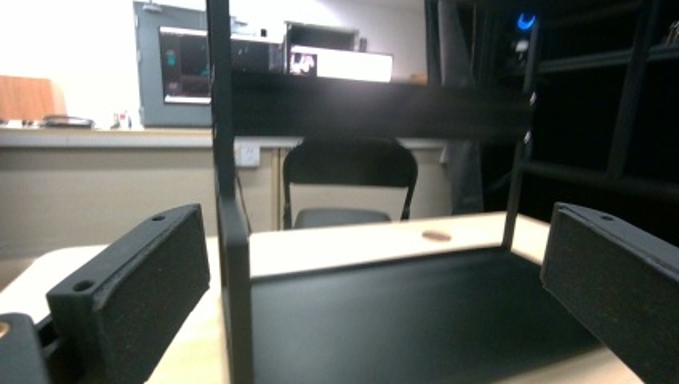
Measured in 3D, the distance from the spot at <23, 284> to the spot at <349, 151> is 0.9 meters.
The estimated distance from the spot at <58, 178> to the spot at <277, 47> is 1.1 meters.
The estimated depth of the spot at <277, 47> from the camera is 1.8 meters.
